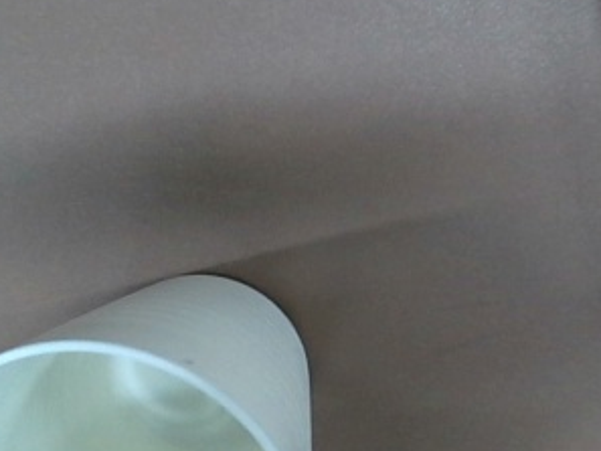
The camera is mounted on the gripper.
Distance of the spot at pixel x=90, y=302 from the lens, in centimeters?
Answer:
21.9 cm.
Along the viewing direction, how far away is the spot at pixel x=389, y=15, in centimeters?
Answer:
19.4 cm.
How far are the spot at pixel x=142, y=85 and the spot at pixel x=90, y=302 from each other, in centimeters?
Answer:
6.1 cm.
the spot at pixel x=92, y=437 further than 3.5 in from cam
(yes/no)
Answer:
Yes.
